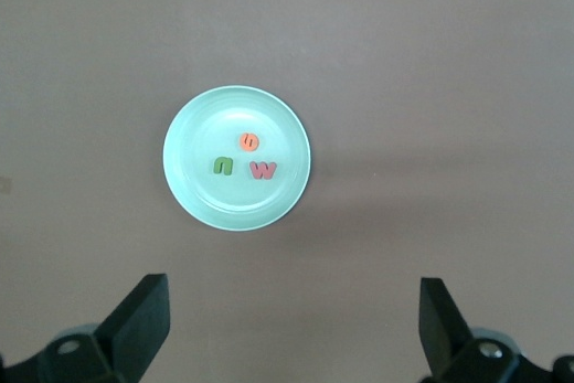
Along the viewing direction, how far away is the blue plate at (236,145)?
It's 60 centimetres away.
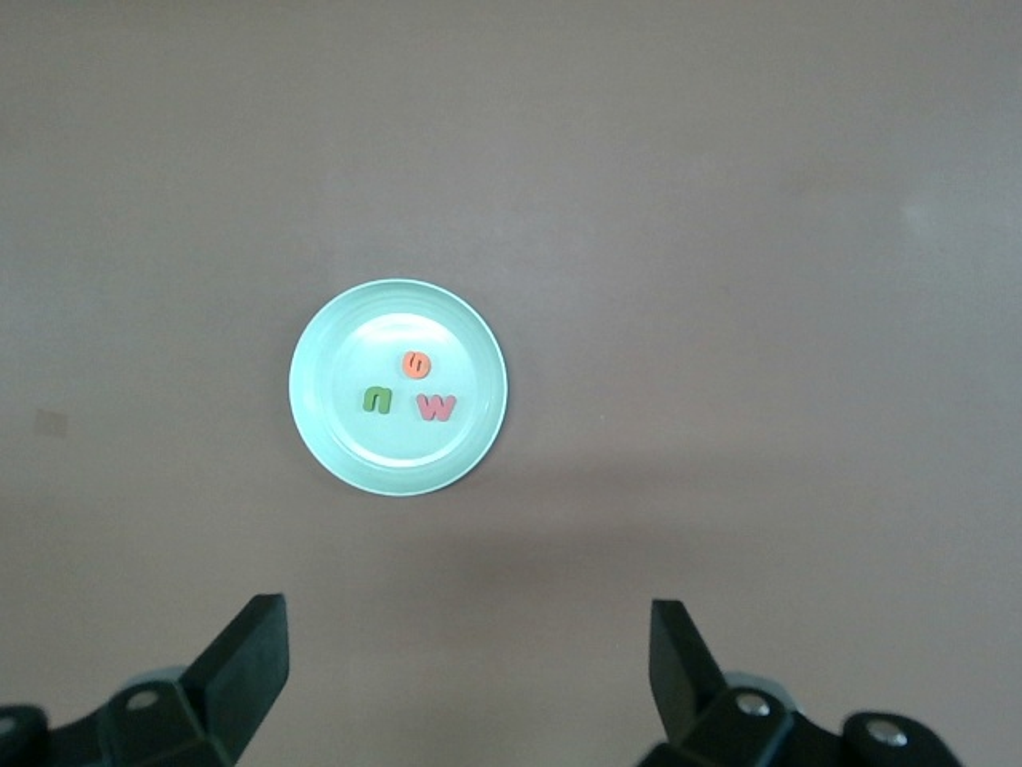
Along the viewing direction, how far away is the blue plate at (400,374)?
It's 58 centimetres away.
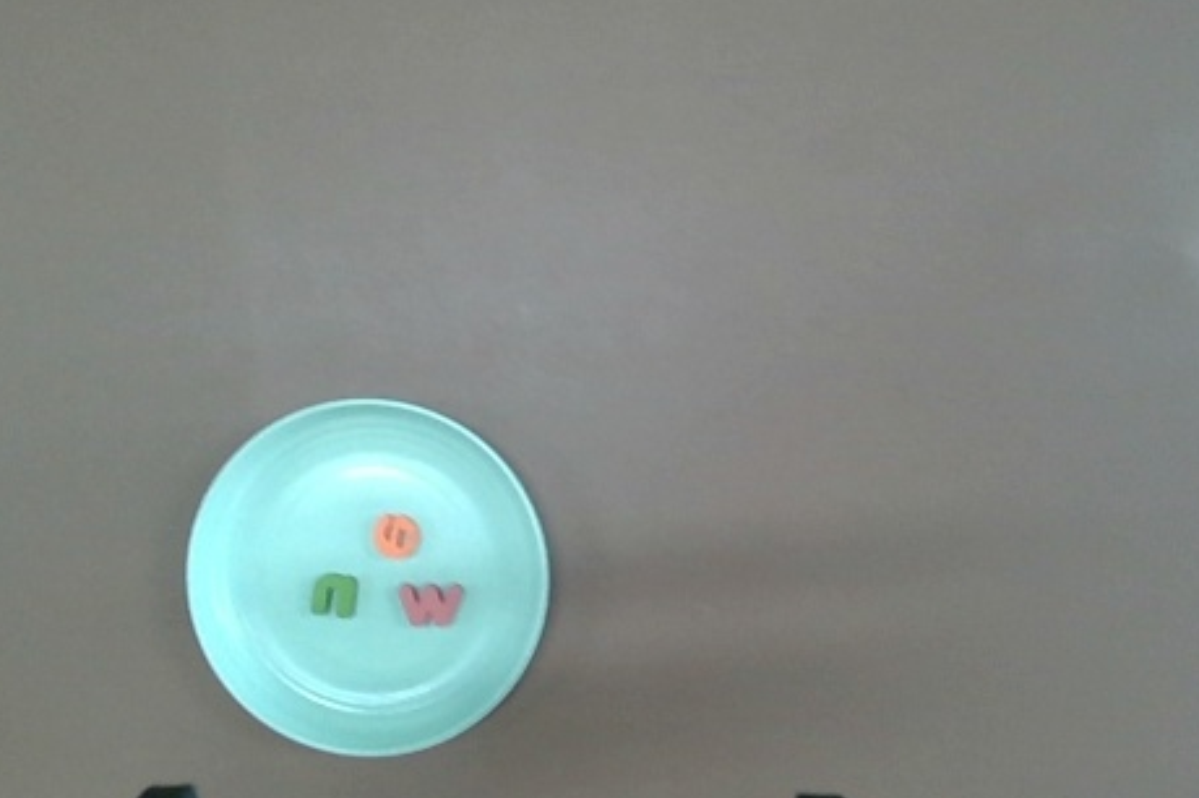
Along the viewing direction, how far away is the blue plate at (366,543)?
It's 58 centimetres away.
